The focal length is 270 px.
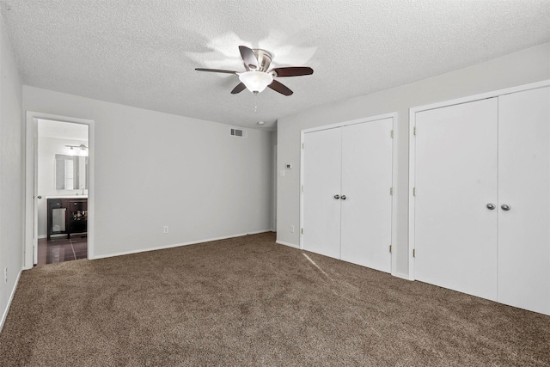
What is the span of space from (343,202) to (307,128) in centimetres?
136

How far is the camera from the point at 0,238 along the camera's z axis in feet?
6.64

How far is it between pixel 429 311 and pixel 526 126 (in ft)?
6.11

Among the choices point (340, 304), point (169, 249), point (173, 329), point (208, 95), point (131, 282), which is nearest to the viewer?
point (173, 329)

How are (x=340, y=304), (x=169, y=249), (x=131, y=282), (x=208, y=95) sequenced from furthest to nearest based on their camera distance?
1. (x=169, y=249)
2. (x=208, y=95)
3. (x=131, y=282)
4. (x=340, y=304)

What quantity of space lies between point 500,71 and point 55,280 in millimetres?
5106

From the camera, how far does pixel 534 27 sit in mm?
2086

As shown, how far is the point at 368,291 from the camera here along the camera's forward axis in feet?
9.14

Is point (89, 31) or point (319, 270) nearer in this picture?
point (89, 31)

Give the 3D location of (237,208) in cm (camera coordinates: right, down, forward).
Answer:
(-78, 52, 563)

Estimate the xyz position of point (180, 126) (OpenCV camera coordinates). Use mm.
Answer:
(-1676, -1010, 4809)

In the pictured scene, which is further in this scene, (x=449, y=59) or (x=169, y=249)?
(x=169, y=249)

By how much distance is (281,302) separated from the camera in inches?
99.0

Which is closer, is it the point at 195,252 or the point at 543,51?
the point at 543,51

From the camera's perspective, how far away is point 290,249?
4.48m

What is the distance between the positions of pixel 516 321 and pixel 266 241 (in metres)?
3.61

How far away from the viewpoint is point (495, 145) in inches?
102

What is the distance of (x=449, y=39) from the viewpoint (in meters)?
2.24

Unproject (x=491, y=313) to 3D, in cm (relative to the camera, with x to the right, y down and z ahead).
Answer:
(189, 113, 235)

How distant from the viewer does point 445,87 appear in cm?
291

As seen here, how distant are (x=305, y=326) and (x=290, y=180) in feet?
9.41

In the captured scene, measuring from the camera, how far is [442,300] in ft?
8.53

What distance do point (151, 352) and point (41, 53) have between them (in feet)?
9.22
